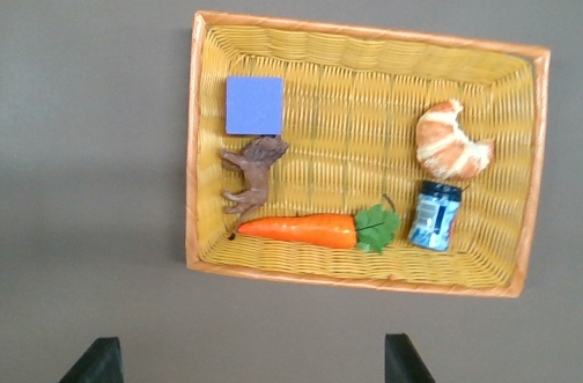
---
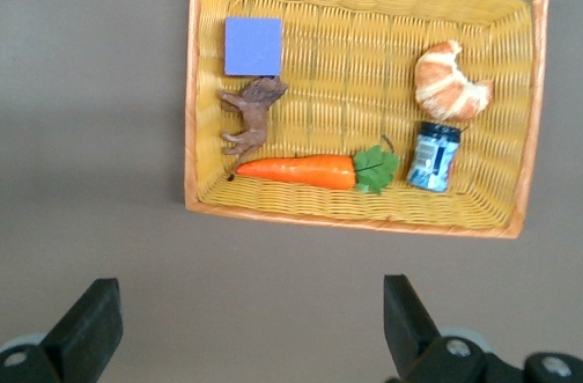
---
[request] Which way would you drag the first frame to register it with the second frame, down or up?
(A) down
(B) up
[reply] (B)
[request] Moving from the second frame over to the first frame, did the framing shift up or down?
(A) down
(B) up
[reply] (B)
